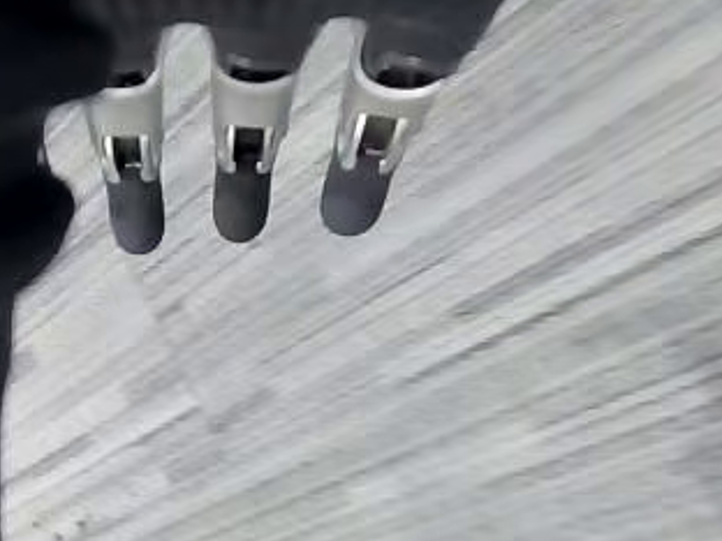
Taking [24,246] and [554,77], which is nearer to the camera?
[24,246]

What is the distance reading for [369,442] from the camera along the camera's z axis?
582mm

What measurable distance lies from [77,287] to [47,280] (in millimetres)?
44

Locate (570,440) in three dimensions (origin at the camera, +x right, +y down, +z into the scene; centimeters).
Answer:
(14.4, 12.2, 53.2)

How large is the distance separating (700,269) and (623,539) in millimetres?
190

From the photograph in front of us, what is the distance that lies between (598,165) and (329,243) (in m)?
0.195

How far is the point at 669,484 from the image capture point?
0.515 m

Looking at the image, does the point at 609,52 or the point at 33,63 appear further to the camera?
the point at 609,52

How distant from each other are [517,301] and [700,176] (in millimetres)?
130

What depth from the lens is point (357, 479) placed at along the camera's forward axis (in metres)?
0.588

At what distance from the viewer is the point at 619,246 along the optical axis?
51.8 cm

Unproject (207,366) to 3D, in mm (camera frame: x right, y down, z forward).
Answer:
(-141, 88, 634)

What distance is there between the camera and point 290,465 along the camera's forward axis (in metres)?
0.609

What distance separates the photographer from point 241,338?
618 mm

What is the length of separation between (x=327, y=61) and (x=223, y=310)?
0.226m

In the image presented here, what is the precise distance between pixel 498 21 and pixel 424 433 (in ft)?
0.993

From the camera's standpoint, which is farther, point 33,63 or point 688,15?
point 688,15

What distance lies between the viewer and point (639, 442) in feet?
1.703

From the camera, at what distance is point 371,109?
0.138m

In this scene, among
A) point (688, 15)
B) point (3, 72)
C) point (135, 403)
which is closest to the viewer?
point (3, 72)

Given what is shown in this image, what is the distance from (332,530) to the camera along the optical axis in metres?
0.598

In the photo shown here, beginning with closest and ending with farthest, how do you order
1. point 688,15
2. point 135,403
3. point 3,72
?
point 3,72 → point 688,15 → point 135,403

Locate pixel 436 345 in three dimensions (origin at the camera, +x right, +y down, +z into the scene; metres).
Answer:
(0.055, 0.058, 0.559)
